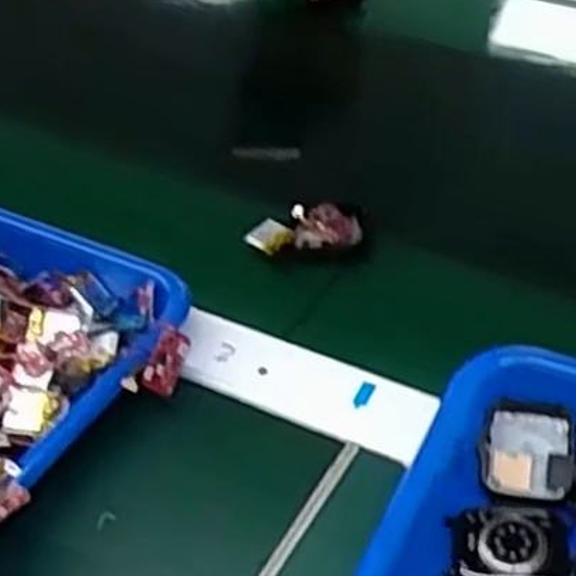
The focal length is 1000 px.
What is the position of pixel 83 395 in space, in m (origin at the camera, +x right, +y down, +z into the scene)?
(-0.087, 0.046, 0.438)

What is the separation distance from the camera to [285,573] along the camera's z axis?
0.397 m

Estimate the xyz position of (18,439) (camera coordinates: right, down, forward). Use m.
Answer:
(-0.110, 0.063, 0.423)

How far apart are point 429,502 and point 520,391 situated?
2.45 inches

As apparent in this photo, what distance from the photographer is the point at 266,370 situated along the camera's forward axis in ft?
1.556

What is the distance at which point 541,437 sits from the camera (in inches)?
15.51

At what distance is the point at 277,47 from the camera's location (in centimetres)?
140.5

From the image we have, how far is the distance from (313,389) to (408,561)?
0.124m

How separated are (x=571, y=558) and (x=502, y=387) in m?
0.074

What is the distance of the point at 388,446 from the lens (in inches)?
17.47

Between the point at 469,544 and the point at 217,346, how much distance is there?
0.173 meters

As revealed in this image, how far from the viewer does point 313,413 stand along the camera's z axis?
44.6 cm

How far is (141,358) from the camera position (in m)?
0.449

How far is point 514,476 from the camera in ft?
1.267

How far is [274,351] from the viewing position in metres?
0.489

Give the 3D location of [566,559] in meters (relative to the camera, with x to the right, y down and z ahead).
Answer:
(0.101, 0.098, 0.351)
